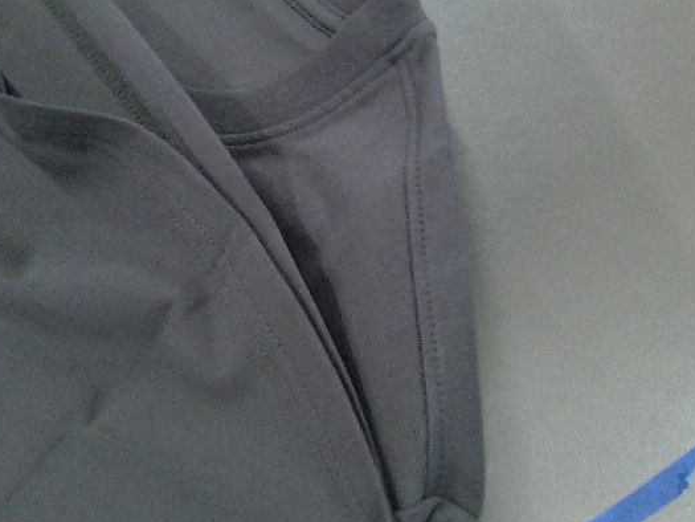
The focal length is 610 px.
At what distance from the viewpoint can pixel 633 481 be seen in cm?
21.3

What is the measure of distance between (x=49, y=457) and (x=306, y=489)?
9.9 centimetres

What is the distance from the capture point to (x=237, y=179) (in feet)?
0.694

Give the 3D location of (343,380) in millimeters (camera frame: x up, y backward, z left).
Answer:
(-39, -200, 1)

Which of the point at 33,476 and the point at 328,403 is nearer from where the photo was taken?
the point at 328,403

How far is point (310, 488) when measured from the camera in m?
0.199

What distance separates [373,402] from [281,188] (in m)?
0.081

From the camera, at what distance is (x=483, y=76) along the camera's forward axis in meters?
0.216

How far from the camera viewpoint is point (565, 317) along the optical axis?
0.706 feet

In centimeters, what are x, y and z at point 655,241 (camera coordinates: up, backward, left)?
(0.7, -21.2, -10.6)

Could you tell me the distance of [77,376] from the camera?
0.735ft

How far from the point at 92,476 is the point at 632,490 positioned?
0.190m

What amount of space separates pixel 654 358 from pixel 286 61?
6.55 inches

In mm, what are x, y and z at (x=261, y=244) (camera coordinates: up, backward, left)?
(6, -210, 30)

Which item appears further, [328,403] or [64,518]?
[64,518]

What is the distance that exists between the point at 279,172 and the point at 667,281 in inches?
5.51

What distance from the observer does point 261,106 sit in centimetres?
22.0

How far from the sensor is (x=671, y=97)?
21.0cm

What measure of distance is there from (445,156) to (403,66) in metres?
0.035

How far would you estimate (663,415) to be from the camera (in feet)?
0.696
